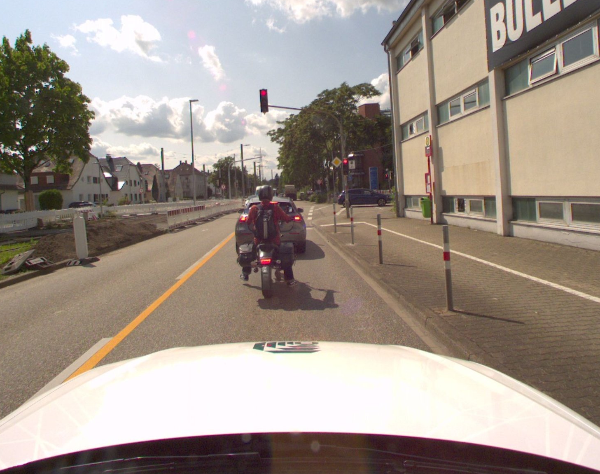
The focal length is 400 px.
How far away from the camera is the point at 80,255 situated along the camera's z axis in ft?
33.3

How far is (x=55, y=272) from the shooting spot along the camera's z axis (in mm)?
9238

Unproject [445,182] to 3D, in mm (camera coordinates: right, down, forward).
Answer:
(5065, -1931, 14102)

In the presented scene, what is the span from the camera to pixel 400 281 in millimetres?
6311

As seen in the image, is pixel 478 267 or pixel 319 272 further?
pixel 319 272

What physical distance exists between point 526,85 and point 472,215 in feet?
14.3

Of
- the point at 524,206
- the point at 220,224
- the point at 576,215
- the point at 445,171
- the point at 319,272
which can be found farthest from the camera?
the point at 220,224

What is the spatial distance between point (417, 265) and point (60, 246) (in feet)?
30.4

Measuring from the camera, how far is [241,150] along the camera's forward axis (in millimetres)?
55990

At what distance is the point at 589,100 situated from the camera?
746 centimetres

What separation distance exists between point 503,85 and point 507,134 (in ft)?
4.16

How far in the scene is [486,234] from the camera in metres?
11.0

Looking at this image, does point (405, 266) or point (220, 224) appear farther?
point (220, 224)

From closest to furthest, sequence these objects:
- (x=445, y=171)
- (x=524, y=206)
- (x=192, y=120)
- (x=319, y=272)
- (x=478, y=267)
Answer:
(x=478, y=267) < (x=319, y=272) < (x=524, y=206) < (x=445, y=171) < (x=192, y=120)

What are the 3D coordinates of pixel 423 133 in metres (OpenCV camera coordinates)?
(4.84, -4.09, 15.70)

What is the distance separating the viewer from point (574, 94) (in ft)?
25.6

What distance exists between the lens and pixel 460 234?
1136cm

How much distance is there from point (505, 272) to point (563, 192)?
3325 millimetres

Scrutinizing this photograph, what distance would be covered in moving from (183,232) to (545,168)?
14.3 metres

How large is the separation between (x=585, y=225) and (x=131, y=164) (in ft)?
263

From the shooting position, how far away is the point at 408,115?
17078mm

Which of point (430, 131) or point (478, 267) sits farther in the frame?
point (430, 131)

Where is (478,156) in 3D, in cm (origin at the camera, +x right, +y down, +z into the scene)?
(515, -234, 1166)
